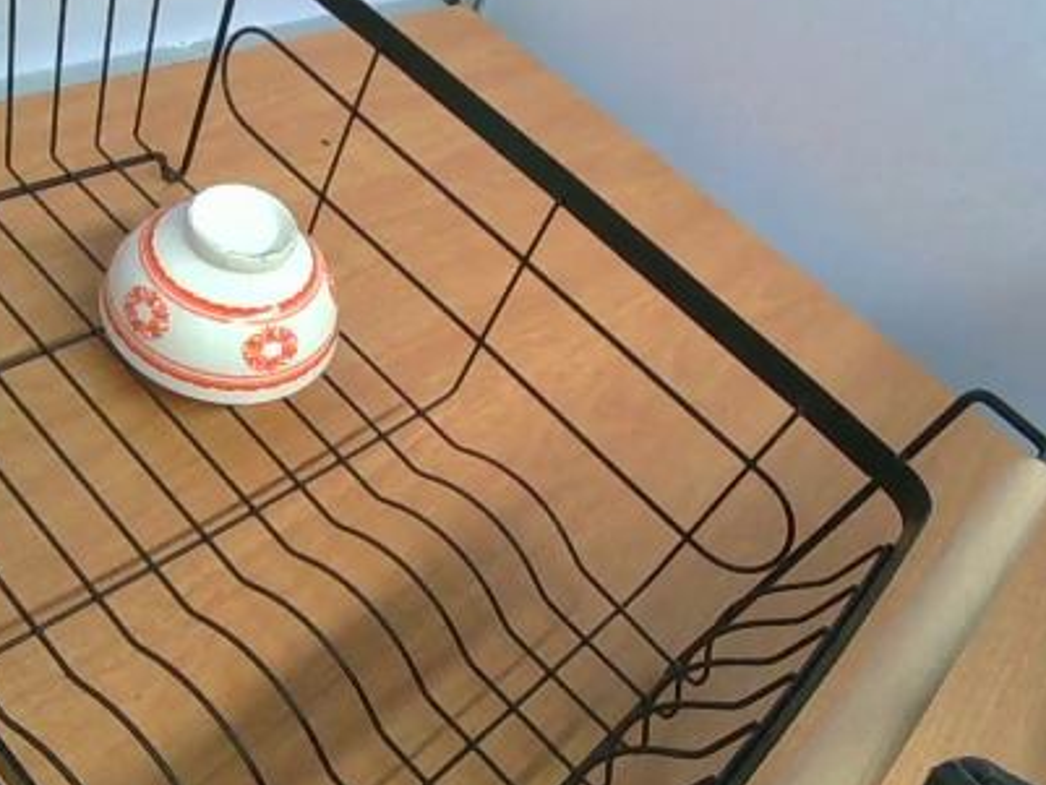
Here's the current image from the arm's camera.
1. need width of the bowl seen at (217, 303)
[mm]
Something like 98 millimeters.
